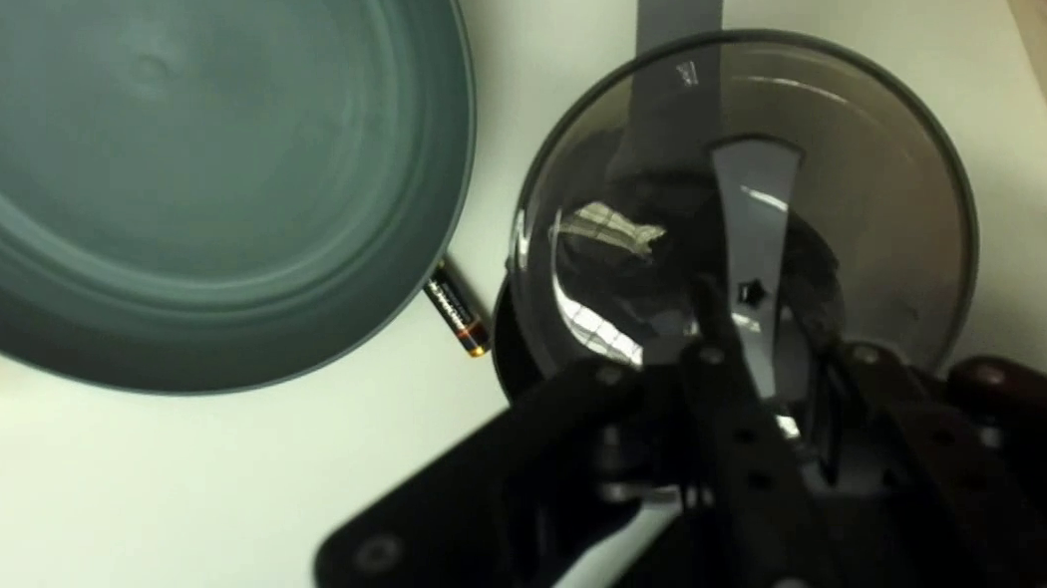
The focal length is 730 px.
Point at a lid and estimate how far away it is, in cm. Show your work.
Pixel: (748, 172)
Edges: (523, 190), (975, 229)
Apparent size = √((975 − 523)² + (229 − 190)²) = 454 px
Physical size ≈ 11.0 cm
Depth = focal length × physical size / apparent size = 730 × 11.0 / 454 = 17.7 cm
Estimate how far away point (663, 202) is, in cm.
17.3
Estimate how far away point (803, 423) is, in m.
0.14
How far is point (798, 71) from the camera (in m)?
0.17
